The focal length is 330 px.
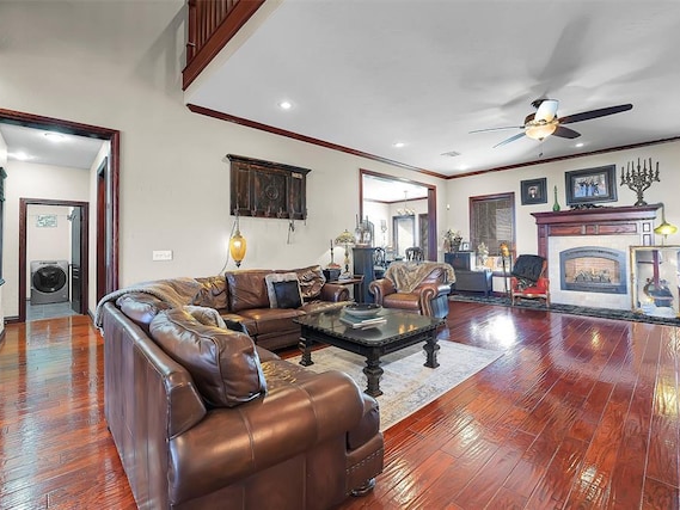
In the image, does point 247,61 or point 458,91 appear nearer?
point 247,61

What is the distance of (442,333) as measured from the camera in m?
4.41

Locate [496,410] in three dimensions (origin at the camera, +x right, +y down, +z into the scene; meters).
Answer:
(1.12, 1.12, 2.42)

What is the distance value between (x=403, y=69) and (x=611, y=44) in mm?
1779

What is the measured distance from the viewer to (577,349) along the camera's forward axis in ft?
12.5

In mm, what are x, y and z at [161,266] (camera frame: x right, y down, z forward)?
(-2104, 140, 3744)

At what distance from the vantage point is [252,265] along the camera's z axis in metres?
4.59

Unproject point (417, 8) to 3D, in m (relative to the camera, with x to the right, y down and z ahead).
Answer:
(0.57, -1.84, 2.47)

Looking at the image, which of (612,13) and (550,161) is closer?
(612,13)

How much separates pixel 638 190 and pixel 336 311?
5840 millimetres

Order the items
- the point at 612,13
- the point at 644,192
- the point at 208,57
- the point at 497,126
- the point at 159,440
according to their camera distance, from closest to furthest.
the point at 159,440
the point at 612,13
the point at 208,57
the point at 497,126
the point at 644,192

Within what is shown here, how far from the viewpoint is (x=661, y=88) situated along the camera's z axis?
12.8ft

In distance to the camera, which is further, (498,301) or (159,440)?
(498,301)

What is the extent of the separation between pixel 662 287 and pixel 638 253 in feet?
2.05

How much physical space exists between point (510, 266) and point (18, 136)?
8.90m

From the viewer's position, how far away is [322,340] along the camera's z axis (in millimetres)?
3009

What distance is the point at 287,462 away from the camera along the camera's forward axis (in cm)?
122

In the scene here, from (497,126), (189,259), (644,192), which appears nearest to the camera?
(189,259)

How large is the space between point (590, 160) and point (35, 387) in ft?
29.0

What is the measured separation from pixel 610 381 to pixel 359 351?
2192 millimetres

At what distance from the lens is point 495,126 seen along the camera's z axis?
4.92 m

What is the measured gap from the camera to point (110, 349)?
189 cm

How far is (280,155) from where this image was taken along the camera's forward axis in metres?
4.89
